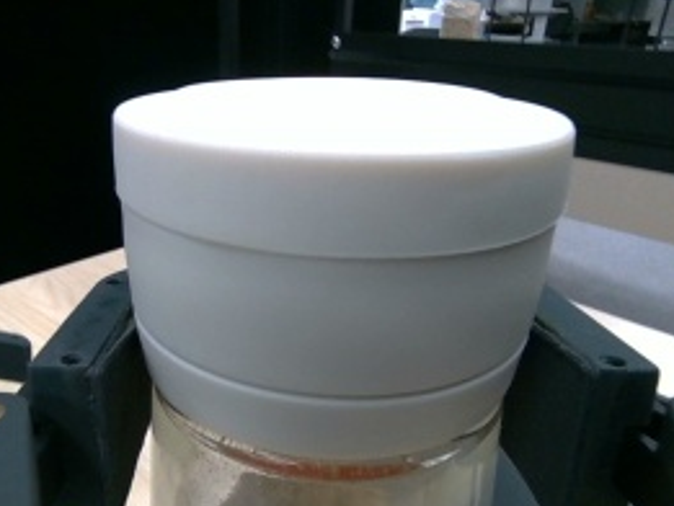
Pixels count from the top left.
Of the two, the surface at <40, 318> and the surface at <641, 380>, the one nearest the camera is the surface at <641, 380>.
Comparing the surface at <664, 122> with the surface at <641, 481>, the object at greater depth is the surface at <664, 122>.
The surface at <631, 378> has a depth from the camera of 7 centimeters.
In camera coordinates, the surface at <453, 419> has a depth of 7 centimeters.
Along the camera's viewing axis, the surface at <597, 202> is 166 centimeters out.
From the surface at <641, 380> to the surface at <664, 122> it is 33 centimeters.
